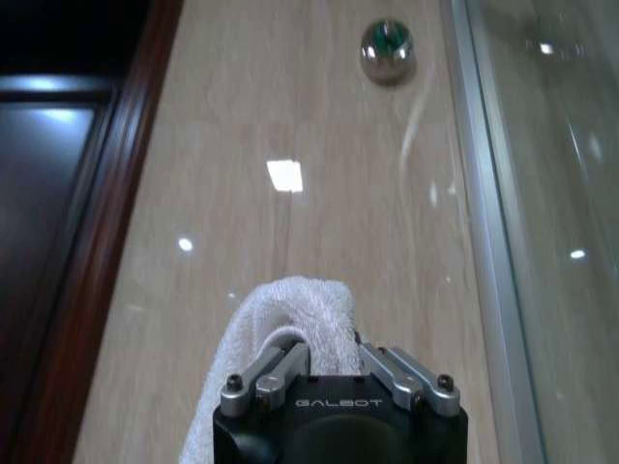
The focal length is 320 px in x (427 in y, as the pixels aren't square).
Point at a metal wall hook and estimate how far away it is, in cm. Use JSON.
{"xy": [388, 47], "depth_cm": 50.9}
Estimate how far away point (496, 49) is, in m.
0.494
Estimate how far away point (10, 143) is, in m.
0.676
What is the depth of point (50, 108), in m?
0.693
